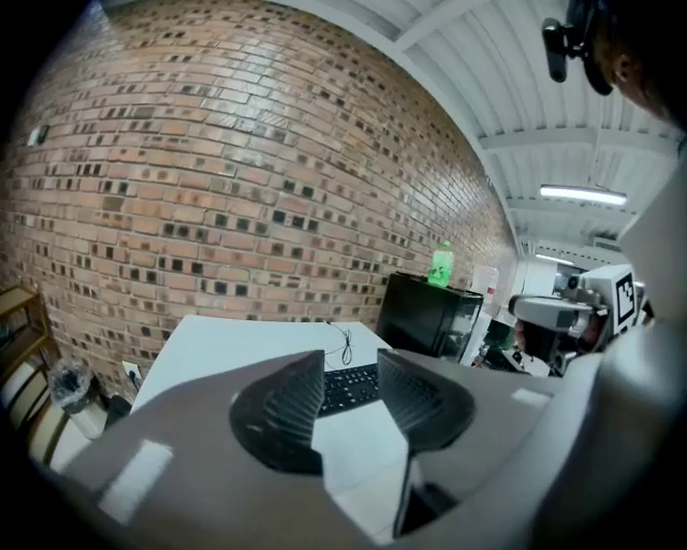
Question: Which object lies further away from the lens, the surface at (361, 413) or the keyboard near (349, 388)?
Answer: The keyboard near (349, 388).

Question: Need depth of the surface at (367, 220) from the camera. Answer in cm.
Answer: 74.5 centimetres.

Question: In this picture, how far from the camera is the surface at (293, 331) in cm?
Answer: 59.8 centimetres.

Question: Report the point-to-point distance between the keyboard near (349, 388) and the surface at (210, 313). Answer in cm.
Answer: 55.3 centimetres.

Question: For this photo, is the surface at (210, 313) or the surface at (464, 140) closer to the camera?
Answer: The surface at (210, 313).

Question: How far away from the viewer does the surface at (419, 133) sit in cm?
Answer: 78.6 centimetres.

